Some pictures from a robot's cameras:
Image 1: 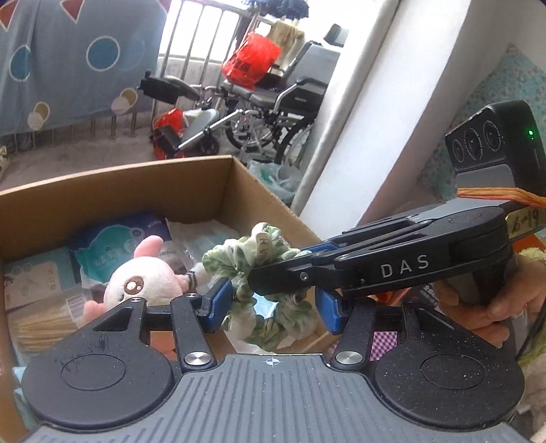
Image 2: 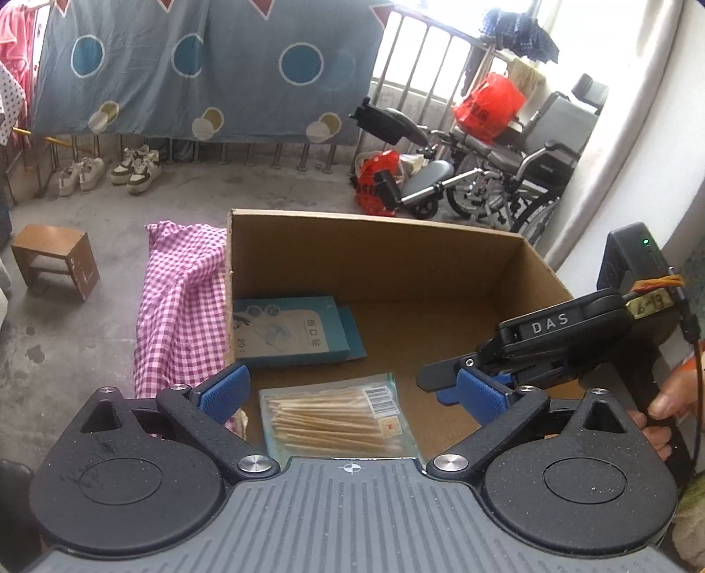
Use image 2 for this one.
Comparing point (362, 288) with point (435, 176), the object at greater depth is point (435, 176).
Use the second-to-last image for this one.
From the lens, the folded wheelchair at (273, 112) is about 1120 millimeters away.
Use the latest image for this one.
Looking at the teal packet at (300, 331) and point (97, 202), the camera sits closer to the teal packet at (300, 331).
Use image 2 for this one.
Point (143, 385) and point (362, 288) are 247 millimeters apart.
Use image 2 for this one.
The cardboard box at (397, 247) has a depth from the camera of 343 millimeters.
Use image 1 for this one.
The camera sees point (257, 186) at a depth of 343 millimeters.
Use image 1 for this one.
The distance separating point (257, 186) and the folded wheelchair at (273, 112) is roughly 908 millimeters.
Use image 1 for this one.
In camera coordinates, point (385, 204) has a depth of 1103 millimeters.
